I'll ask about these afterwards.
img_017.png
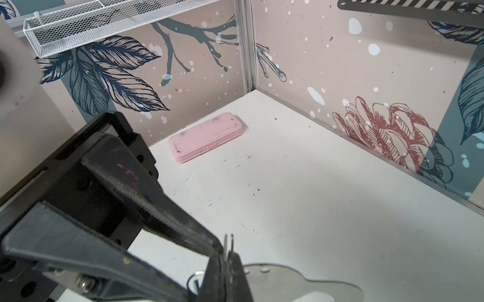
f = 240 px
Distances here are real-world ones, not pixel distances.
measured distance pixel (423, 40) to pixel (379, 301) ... 0.410 meters
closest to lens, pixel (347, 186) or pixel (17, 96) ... pixel (17, 96)
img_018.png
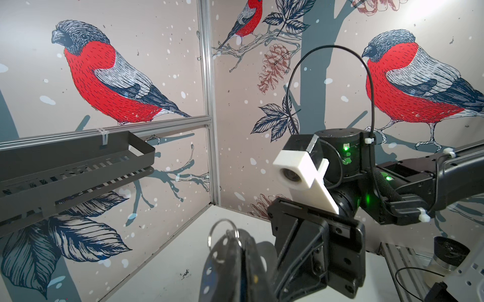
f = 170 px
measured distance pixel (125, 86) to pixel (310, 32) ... 0.605 meters
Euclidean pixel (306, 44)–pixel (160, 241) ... 0.857 meters
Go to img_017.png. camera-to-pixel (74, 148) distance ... 0.128 meters
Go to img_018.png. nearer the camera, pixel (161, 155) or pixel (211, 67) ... pixel (161, 155)
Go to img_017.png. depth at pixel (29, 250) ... 0.094 meters
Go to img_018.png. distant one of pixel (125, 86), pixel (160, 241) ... pixel (160, 241)
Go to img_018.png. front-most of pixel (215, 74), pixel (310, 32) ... pixel (310, 32)
